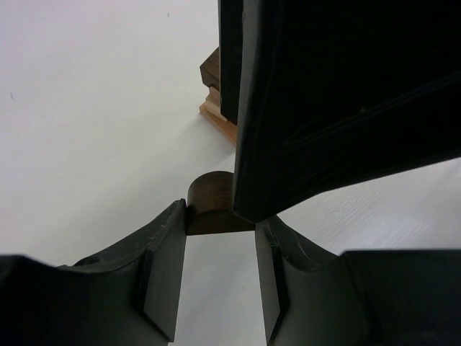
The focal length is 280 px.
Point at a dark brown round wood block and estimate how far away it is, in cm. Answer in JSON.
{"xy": [210, 214], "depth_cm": 13.1}
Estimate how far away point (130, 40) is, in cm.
38.7
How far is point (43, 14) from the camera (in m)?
0.397
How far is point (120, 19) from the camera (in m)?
0.396
